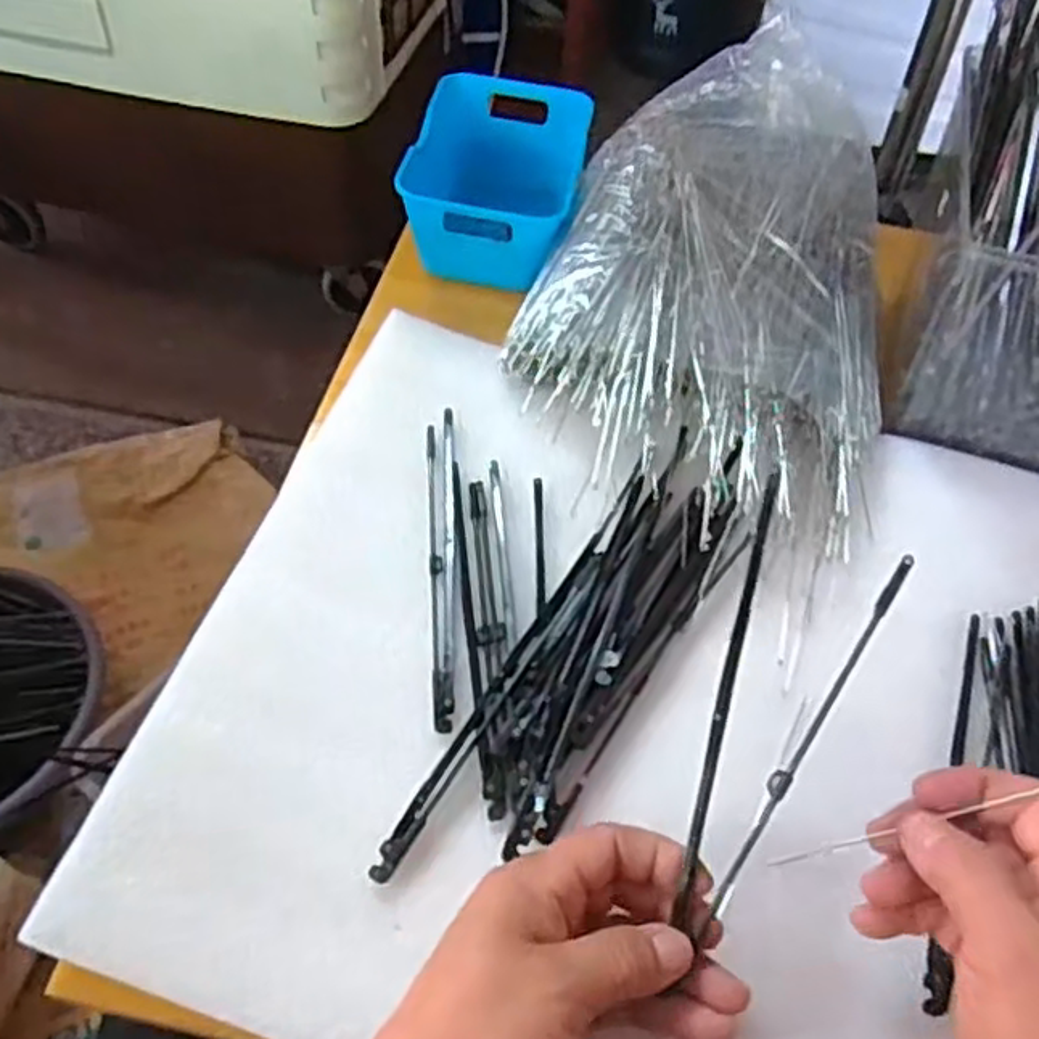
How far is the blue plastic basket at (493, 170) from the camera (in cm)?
61.8
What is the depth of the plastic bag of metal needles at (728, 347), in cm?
53.3
